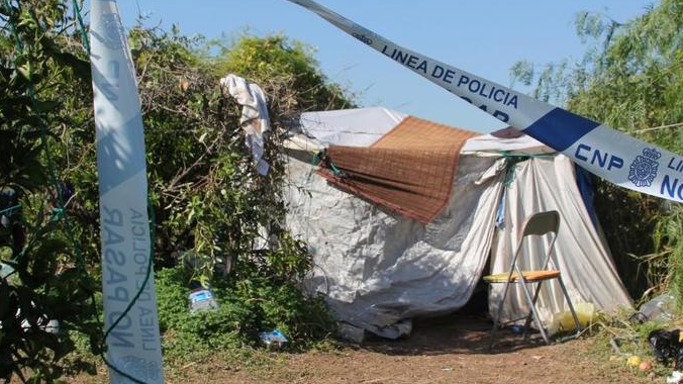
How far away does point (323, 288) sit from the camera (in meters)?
9.12

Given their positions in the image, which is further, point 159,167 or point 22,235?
point 159,167

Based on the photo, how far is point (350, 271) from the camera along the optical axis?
9214 millimetres

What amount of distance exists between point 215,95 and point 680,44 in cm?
402

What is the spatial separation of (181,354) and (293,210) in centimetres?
263

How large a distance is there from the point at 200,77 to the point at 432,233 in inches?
122

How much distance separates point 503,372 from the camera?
7.71 meters

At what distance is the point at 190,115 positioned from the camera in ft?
26.1

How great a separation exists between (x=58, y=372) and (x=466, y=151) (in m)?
7.80

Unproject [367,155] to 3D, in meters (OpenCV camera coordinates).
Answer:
(0.26, -0.37, 9.27)

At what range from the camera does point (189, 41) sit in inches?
332

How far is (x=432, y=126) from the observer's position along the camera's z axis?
10639 millimetres

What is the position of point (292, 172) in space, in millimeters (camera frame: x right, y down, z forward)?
(-508, -205, 9526)

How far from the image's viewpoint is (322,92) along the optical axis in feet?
36.3

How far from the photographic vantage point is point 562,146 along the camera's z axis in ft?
11.1

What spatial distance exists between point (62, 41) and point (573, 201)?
5.47m

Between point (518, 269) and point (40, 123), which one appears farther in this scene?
point (518, 269)

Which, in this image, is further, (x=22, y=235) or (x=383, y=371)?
(x=383, y=371)

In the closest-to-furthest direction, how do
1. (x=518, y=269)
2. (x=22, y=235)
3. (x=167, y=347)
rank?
(x=22, y=235) < (x=167, y=347) < (x=518, y=269)

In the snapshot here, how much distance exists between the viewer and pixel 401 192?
9433 mm

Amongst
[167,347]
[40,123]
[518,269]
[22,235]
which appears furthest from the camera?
[518,269]

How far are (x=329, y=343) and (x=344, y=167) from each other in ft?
6.31

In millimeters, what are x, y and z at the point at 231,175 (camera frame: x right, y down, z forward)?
(-937, -143, 7871)
